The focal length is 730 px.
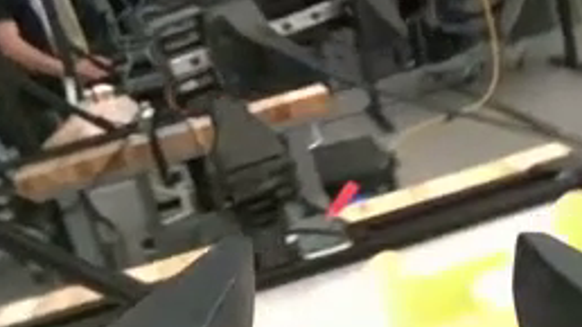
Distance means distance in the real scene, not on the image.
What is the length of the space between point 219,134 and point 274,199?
0.096 metres

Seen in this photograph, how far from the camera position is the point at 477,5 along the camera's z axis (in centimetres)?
449.6

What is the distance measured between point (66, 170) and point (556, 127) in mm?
2650

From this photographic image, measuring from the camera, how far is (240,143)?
0.741 m

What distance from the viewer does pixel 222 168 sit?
2.429ft

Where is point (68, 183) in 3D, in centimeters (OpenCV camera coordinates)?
(-51.5, 4.6, 174.4)

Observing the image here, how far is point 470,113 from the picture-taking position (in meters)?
4.159

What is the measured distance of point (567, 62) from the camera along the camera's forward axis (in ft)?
15.766

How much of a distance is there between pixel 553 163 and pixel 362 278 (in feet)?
0.931

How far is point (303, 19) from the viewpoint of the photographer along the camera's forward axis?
44.8cm

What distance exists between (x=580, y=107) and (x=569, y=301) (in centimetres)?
408.5

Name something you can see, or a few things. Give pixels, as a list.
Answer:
- person [19,16]

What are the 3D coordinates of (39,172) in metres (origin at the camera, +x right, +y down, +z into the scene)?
(-0.589, 0.020, 1.764)

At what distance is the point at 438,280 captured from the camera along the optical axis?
0.597 metres

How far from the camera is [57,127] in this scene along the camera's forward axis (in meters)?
2.123
